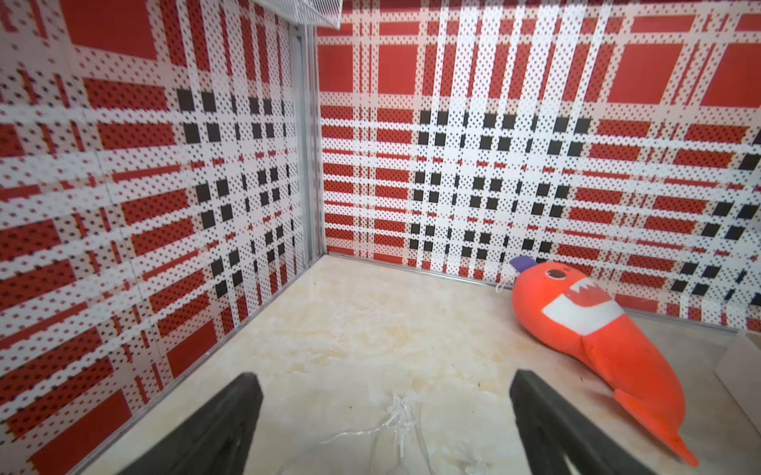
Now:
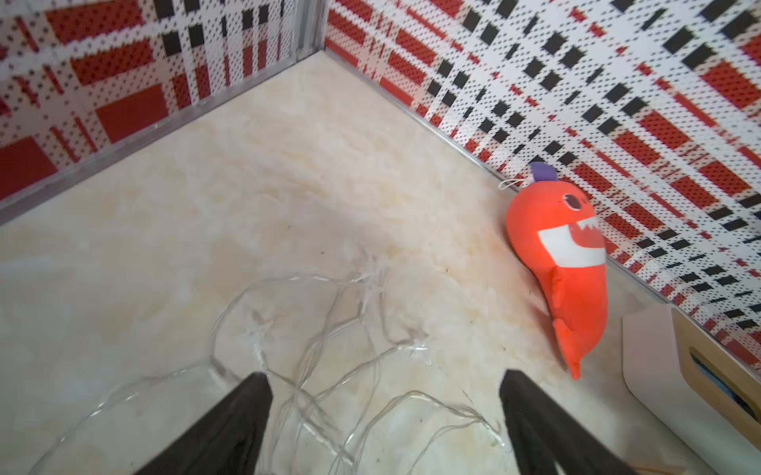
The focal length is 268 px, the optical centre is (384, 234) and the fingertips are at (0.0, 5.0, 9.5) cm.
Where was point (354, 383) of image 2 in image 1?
out of view
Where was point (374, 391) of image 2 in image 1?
out of view
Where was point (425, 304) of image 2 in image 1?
[468, 428]
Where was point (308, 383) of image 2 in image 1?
out of view
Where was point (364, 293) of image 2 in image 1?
[399, 434]
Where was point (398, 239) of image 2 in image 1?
[420, 371]
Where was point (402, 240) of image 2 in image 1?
[423, 370]
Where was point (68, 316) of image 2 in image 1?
out of view
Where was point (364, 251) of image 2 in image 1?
[390, 393]
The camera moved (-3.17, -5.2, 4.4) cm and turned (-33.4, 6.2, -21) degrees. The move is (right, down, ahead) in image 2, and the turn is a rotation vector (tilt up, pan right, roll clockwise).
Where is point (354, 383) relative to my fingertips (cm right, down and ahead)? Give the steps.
In image 1: out of view, so can't triangulate
Depth ≈ 22.0 cm
Right of the camera ≈ -2.4 cm
Down from the camera ≈ 11.5 cm
From the fingertips = (right, down, depth) − fingertips = (-2.4, 11.5, 22.0) − (0.0, 5.0, 9.5) = (-2.4, 6.5, 12.5) cm
Between the fingers? no
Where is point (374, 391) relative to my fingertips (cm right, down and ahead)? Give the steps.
In image 1: out of view, so can't triangulate
Depth ≈ 22.3 cm
Right of the camera ≈ -0.8 cm
Down from the camera ≈ 12.3 cm
From the fingertips = (right, down, depth) − fingertips = (-0.8, 12.3, 22.3) − (0.0, 5.0, 9.5) = (-0.8, 7.3, 12.8) cm
Between the fingers? no
